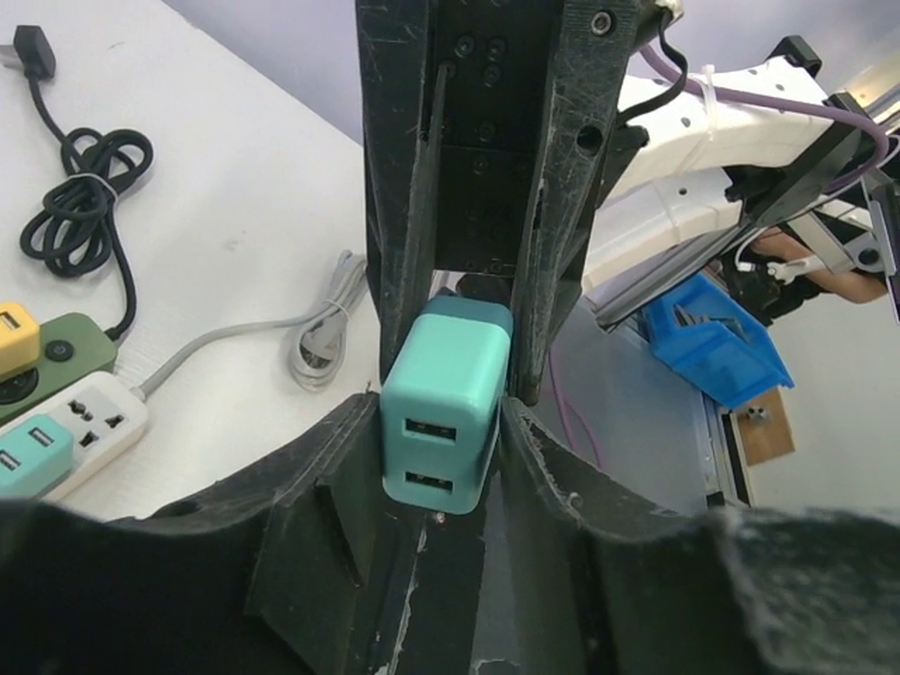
(1) Numbering them 1 and 2 from the left in this photo, which gets number 1, the teal adapter @ (445,386) or the yellow plug @ (20,331)?
Solution: the yellow plug
(2) A rangefinder aimed at the yellow plug @ (20,331) accidentally measured the teal adapter @ (445,386) instead. Is the resulting reading for the yellow plug @ (20,331) too high or too low?
Solution: too low
(3) Which wording, closer to or farther from, turns 'the yellow plug @ (20,331) is ___ the lens than the teal adapter @ (445,386)' into an incorrect statement?
Solution: closer to
(4) In a photo editor, should I drag the yellow plug @ (20,331) left or right to bring it horizontally closer to the teal adapter @ (445,386)?
Solution: right
